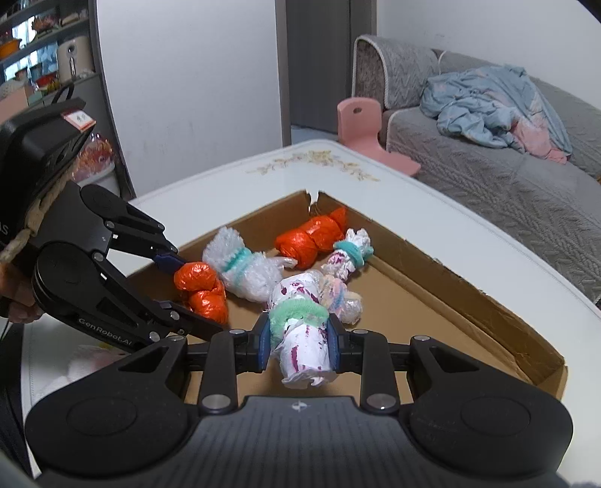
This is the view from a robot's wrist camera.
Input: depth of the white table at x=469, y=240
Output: 32 centimetres.
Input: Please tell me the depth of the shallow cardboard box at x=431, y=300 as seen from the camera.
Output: 24 centimetres.
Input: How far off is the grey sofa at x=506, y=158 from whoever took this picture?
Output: 79 centimetres.
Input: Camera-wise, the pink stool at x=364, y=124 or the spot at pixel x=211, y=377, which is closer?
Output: The spot at pixel x=211, y=377.
